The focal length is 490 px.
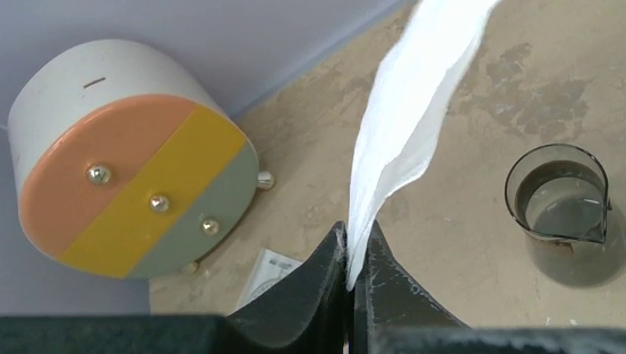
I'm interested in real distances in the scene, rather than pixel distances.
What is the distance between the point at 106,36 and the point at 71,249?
0.882 ft

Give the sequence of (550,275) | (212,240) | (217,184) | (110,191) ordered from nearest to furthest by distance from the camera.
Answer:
(550,275), (110,191), (217,184), (212,240)

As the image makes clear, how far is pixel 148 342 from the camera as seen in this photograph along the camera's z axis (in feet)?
0.118

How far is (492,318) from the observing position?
440 mm

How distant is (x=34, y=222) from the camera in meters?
0.517

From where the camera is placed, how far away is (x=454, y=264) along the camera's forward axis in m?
0.481

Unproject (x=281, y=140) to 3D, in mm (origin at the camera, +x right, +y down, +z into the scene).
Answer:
(-42, -52, 697)

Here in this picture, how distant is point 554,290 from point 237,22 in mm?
513

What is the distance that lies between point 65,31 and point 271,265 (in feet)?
1.249

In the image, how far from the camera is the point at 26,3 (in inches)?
23.39

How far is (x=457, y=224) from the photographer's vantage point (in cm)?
49.6

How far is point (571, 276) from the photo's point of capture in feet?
1.340

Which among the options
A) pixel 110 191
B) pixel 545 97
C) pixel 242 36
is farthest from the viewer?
pixel 242 36

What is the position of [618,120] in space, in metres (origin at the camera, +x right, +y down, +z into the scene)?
(0.300, -0.055, 0.438)

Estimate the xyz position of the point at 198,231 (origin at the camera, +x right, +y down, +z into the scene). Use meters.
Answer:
(-0.136, 0.065, 0.624)

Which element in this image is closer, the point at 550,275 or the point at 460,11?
the point at 460,11

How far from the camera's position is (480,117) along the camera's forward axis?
0.529 meters

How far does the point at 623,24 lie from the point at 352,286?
0.527 metres

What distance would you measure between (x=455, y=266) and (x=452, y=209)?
0.061m

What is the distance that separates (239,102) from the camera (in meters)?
0.769

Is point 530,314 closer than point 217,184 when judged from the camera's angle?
Yes

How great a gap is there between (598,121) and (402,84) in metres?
0.419

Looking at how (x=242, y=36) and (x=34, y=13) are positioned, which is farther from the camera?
(x=242, y=36)
